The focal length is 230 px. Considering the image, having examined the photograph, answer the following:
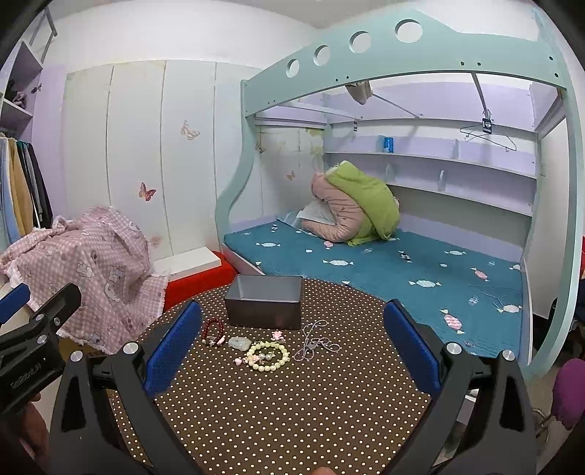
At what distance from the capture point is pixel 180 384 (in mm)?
271

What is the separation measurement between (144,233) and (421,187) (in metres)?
2.01

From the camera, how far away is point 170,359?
71mm

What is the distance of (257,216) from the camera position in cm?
188.3

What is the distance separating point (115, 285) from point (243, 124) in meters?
1.41

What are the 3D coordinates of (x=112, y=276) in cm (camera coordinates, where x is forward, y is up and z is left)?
(73.8, -16.6, 77.9)

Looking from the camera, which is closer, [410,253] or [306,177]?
[410,253]

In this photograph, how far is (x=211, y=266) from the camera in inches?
54.92

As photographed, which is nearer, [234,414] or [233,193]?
[234,414]

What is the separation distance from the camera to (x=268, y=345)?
1.194 ft

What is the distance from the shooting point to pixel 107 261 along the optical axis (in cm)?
71.1

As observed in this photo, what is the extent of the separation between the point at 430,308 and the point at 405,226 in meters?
1.04

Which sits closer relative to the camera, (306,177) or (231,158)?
(231,158)

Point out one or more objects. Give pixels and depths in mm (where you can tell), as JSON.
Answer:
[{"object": "grey open box", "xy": [264, 306], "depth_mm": 392}, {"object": "round brown polka-dot table", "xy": [278, 409], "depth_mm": 245}, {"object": "silver chain necklace", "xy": [314, 344]}, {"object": "cream bead bracelet", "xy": [268, 356]}, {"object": "dark red bead bracelet", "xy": [214, 328]}, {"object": "teal mattress", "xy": [384, 263], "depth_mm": 1222}]

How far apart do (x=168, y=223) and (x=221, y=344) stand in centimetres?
133.9

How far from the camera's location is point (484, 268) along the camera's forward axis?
1013 mm

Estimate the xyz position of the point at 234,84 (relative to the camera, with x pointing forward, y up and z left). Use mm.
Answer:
(1417, 1189, 445)

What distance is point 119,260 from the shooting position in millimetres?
817
